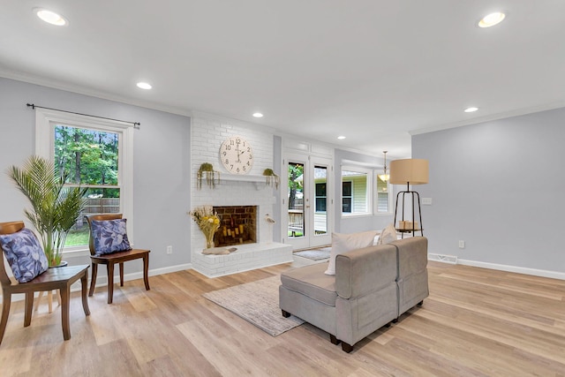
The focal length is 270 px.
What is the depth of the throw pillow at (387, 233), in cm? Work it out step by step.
Opposite edges: (389, 224), (389, 242)
Physical size ~ 18.7 cm
Size in the image = 242 - 224 = 18 px
Distance from the camera = focal length * physical size / size in the image = 270 * 18.7 / 18 = 280.5 cm
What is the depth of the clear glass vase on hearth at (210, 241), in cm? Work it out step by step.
Opposite edges: (209, 232), (209, 248)
Physical size ~ 26.2 cm
Size in the image = 248 - 232 = 16 px
Distance from the camera = focal length * physical size / size in the image = 270 * 26.2 / 16 = 442.1 cm
